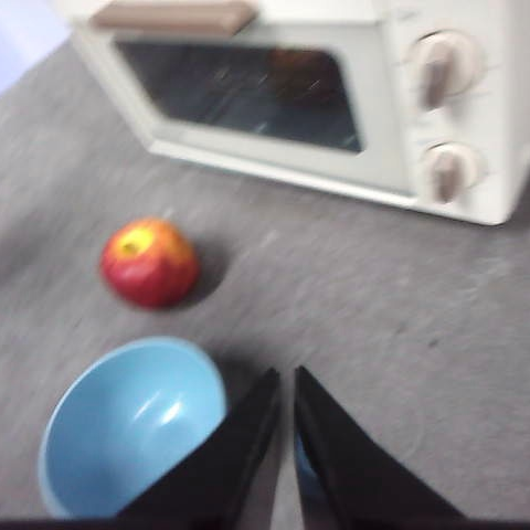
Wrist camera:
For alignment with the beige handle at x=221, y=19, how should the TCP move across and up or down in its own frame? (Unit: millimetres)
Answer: Left 37 mm, then up 99 mm
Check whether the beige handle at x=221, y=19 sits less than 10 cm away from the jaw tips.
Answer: No
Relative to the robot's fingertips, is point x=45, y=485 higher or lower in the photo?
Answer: Lower
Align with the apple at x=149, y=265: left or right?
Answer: Left
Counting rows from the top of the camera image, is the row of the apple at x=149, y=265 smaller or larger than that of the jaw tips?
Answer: Smaller
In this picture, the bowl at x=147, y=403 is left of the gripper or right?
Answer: Left
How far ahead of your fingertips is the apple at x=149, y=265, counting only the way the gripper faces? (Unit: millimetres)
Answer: ~249 mm
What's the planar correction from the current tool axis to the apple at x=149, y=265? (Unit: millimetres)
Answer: Left 103 mm, then down 67 mm
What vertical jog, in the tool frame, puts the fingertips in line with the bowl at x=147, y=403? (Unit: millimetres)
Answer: Down 149 mm
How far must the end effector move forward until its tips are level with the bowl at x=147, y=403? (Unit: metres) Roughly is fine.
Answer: ~0.19 m
